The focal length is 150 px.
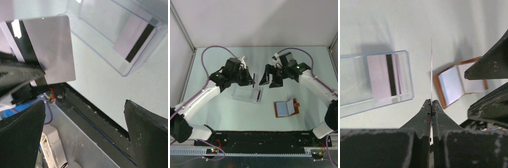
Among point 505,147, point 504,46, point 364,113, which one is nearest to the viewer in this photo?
point 505,147

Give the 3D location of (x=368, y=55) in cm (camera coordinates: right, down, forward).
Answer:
(-11.0, -5.6, 30.5)

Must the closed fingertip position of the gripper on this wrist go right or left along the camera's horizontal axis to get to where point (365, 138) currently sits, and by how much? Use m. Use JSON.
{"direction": "left", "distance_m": 0.021}

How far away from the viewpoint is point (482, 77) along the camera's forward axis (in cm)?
21.4

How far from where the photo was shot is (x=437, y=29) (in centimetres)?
37.9

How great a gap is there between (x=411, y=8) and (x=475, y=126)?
40.1 cm

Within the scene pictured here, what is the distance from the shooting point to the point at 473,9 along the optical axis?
43.2 cm

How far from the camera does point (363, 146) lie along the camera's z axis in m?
0.033

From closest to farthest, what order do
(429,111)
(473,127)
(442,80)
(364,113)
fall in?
1. (429,111)
2. (364,113)
3. (442,80)
4. (473,127)

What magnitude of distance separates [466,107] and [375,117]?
0.274 meters

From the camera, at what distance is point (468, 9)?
422mm

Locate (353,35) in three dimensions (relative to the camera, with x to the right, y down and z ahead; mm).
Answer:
(-130, -91, 289)

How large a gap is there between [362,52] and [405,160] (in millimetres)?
301

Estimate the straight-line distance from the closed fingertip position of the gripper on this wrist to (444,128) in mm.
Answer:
70

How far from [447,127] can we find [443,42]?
34.3cm

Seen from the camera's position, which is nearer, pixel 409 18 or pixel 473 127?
pixel 409 18

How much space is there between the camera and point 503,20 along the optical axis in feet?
1.664

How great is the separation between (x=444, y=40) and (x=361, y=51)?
0.204 meters

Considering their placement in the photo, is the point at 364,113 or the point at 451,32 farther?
the point at 451,32

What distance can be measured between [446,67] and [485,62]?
0.677 ft

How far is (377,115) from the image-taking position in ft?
1.078

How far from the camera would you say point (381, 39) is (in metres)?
0.314

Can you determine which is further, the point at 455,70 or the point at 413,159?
the point at 455,70

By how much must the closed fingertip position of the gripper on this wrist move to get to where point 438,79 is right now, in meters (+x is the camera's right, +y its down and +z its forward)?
(0.030, -0.031, 0.236)

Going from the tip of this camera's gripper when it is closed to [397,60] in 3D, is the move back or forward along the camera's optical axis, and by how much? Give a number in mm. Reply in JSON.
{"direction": "forward", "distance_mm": 183}

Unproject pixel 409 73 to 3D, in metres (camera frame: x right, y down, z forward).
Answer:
(-0.033, -0.024, 0.354)

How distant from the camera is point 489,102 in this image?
133mm
